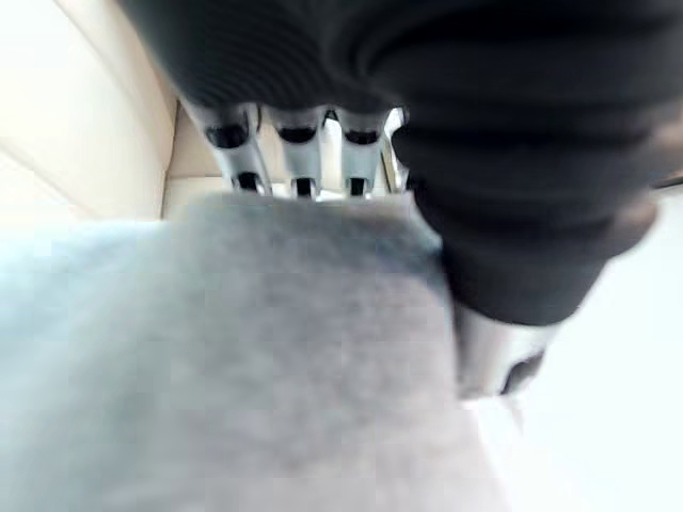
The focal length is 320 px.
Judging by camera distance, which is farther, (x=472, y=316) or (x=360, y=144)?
(x=360, y=144)

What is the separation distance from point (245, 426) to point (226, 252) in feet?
0.14

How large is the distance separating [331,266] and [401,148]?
3.5 cm

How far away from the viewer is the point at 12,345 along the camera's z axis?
79mm

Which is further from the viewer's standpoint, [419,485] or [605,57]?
[419,485]

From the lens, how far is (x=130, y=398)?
6.3cm

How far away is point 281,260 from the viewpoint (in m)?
0.08

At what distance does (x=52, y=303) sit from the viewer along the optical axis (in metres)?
0.09

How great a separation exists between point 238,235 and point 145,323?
30 millimetres

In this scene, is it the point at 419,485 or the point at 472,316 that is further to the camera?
the point at 472,316

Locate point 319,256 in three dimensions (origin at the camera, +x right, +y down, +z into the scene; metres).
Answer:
(-0.008, -0.003, 0.086)

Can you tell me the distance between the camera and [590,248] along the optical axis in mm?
58

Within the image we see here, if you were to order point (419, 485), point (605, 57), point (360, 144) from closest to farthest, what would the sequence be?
point (605, 57)
point (419, 485)
point (360, 144)

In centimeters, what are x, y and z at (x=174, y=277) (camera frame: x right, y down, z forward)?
(-4.3, 0.3, 7.9)

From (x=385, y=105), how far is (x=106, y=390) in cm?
8.7

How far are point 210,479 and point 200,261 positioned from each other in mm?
48

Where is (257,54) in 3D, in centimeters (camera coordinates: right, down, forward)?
(-1.9, -4.4, 6.8)

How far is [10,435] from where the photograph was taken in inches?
2.37

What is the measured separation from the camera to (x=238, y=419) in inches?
2.41

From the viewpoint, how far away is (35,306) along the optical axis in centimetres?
8.5

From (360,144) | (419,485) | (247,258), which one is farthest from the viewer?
(360,144)

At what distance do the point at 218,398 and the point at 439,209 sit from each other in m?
0.06

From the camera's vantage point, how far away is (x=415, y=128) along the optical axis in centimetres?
6.0
